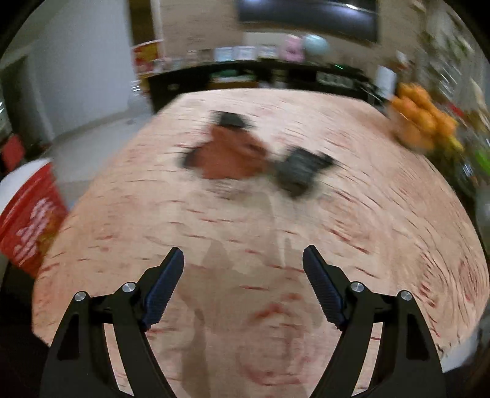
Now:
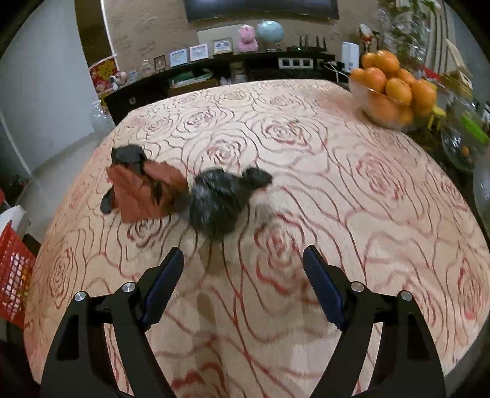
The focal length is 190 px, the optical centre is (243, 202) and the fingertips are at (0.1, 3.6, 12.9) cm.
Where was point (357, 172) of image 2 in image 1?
[388, 179]
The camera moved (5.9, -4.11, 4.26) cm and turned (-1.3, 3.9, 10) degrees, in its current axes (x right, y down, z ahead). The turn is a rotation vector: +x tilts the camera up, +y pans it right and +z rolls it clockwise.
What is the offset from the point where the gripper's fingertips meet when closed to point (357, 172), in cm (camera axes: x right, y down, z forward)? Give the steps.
Same point in image 1: (388, 179)
Lens distortion: too large to triangulate
Depth by eye ~ 18.6 cm
Right of the camera ~ 13.1 cm
Down from the camera ~ -3.4 cm
From the fingertips = (right, down, depth) - fingertips = (13.1, -3.4, 18.6) - (0.1, 3.6, 12.9) = (13.0, -7.0, 5.7) cm
If I closed now, would that point be between the fingertips? no
